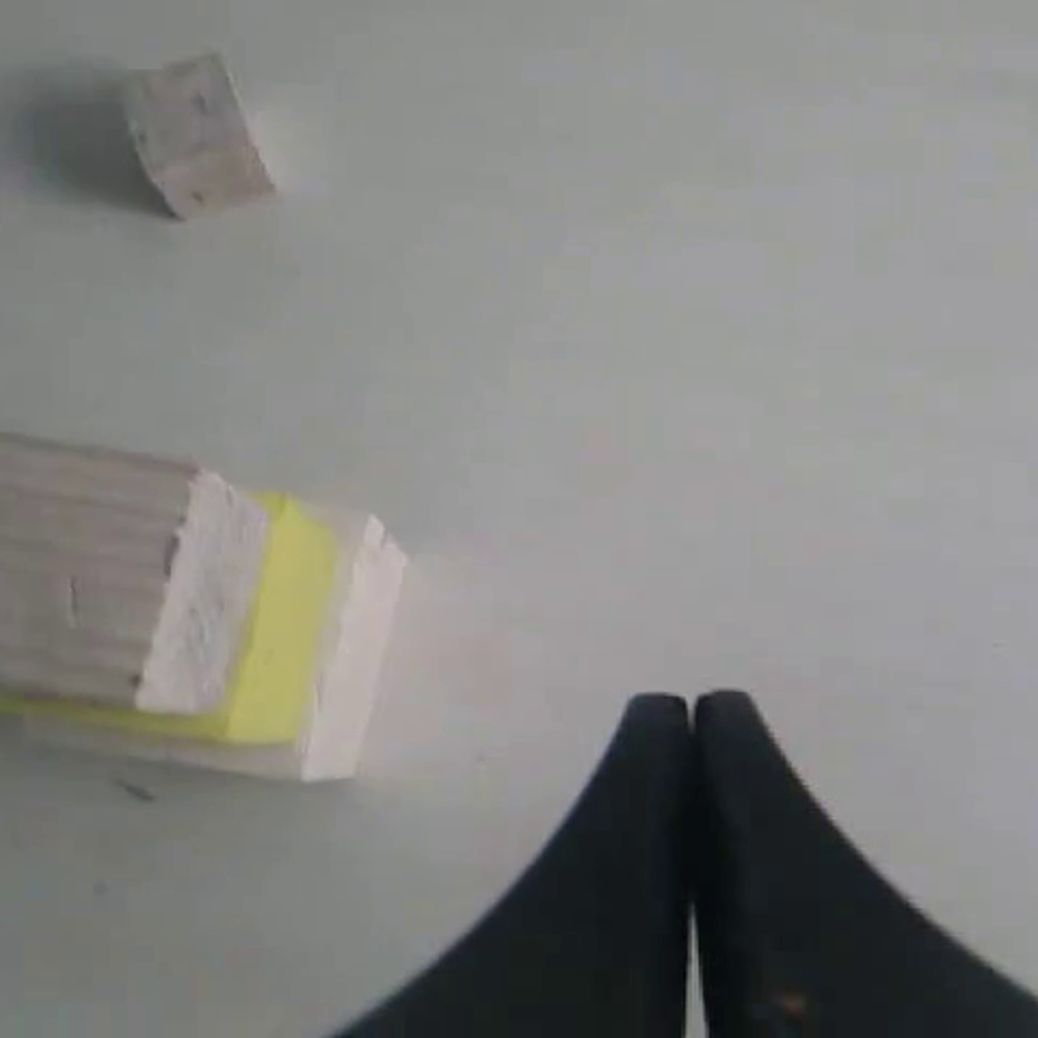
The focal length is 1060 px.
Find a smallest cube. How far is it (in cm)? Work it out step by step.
Location: (197, 152)
Endpoints: (142, 158), (242, 118)
Size in the image = sqrt((242 - 142)^2 + (158 - 118)^2) = 108 px
Actual size: about 3.7 cm
Distance from the camera = focal length * actual size / size in the image = 1060 * 3.7 / 108 = 36.3 cm
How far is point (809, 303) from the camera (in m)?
0.439
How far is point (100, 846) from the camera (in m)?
0.359
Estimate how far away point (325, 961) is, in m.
0.357
